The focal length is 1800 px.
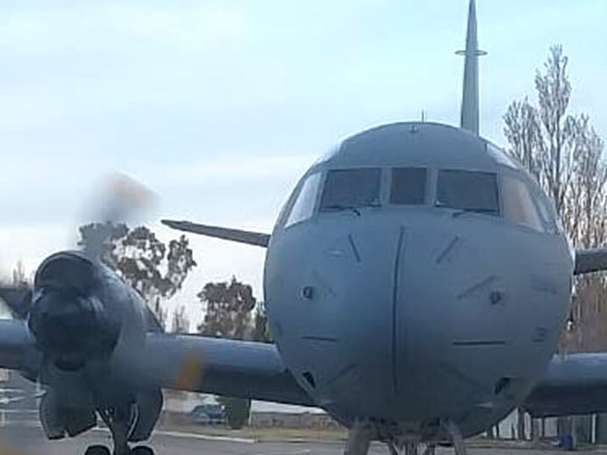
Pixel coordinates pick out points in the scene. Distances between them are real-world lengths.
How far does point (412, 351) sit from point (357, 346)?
1.44 ft

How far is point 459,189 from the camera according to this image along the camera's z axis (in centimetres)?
1535

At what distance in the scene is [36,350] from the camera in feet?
62.0

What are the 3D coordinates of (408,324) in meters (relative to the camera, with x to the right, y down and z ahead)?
(0.81, 0.75, 13.88)

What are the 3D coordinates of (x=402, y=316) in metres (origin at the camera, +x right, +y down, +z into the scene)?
(0.76, 0.69, 13.87)

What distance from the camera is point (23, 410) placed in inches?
769

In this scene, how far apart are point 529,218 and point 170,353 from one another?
491cm

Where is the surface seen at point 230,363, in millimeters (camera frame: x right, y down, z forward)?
(-782, 1461, 19372)

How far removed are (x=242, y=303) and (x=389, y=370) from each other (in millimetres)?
64738

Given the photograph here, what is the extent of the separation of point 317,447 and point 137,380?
34485 millimetres

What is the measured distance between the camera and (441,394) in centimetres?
1436

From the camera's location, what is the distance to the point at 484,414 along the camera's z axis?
15714 mm

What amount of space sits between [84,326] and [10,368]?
2.77 meters

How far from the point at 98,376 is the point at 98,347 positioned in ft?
1.81

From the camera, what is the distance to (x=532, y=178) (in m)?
17.1

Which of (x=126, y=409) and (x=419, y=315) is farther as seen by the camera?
(x=126, y=409)

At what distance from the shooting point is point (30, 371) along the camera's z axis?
1982 cm

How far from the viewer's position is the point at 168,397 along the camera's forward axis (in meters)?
20.8

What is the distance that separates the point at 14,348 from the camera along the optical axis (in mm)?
19767

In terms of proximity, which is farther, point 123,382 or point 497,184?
point 123,382
